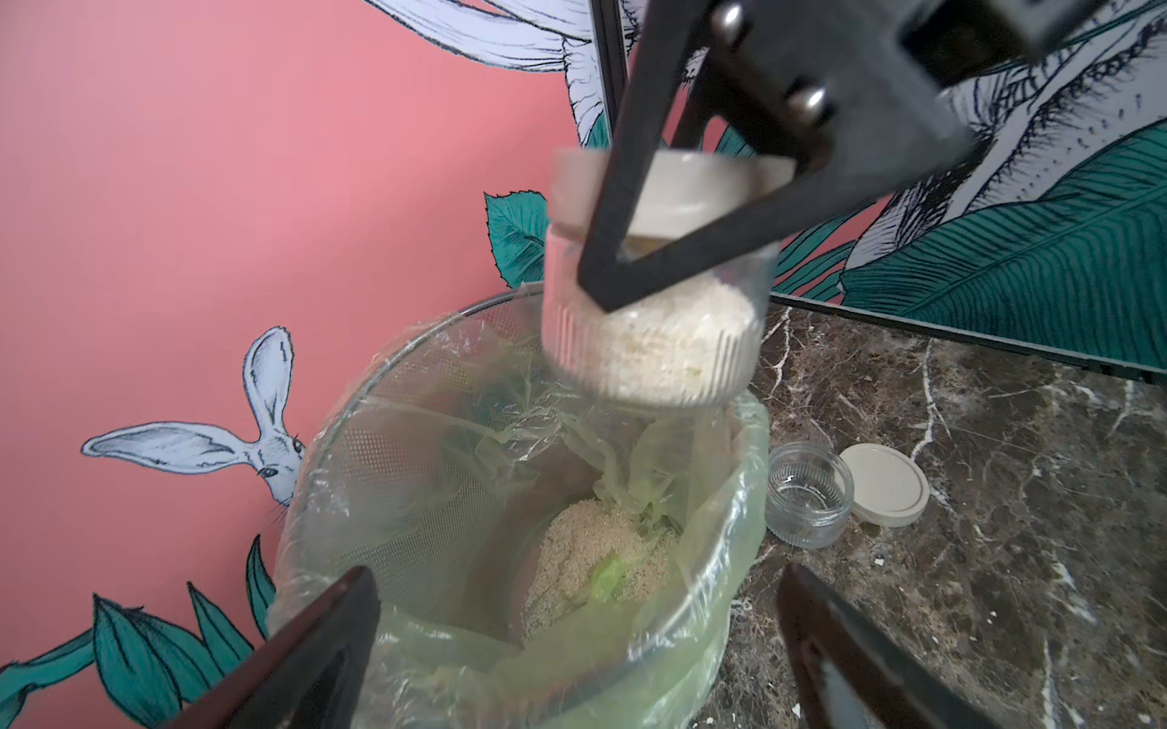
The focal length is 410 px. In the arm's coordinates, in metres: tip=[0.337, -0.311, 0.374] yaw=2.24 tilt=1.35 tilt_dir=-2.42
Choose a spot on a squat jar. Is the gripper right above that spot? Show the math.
Squat jar: at (650, 328)
Where the gripper would land: (630, 682)
Error right in the picture ~ 0.029 m
Error up in the picture ~ 0.056 m
Picture right, in the arm's axes = (cos(yaw), sin(yaw)) = (cos(2.24), sin(2.24)) = (-0.620, 0.784)
Picture up, in the arm's axes = (-sin(yaw), cos(yaw)) = (-0.784, -0.620)
Move = error right * picture right + error up * picture up = 0.029 * (-0.620, 0.784) + 0.056 * (-0.784, -0.620) = (-0.062, -0.012) m
New position = tip + move = (0.337, -0.311) + (-0.062, -0.012) = (0.275, -0.323) m
Length of the move = sqrt((-0.062)**2 + (-0.012)**2) = 0.063 m
Lined up (within 0.02 m)? 0.063 >= 0.02, so no
